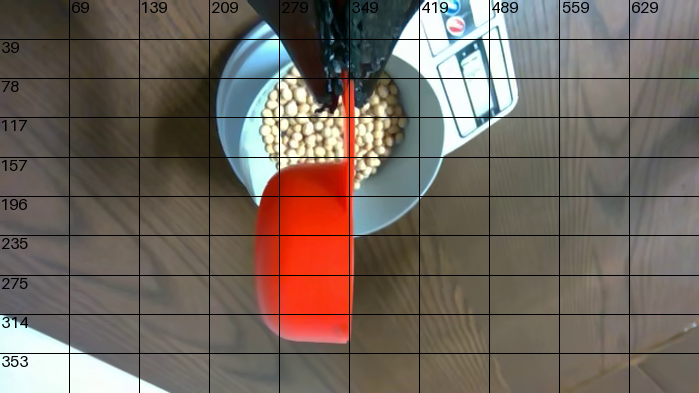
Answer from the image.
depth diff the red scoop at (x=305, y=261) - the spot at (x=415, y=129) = -5.1 in.
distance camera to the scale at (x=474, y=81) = 10.8 in.
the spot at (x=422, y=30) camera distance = 9.4 in.
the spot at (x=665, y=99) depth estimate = 14.2 in.
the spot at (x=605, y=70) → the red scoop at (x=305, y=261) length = 14.0 in.
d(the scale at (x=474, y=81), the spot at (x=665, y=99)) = 9.7 in.
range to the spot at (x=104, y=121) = 9.4 in.
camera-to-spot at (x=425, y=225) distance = 14.6 in.
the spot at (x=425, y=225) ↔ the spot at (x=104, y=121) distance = 11.4 in.
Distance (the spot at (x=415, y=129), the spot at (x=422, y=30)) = 2.7 in.
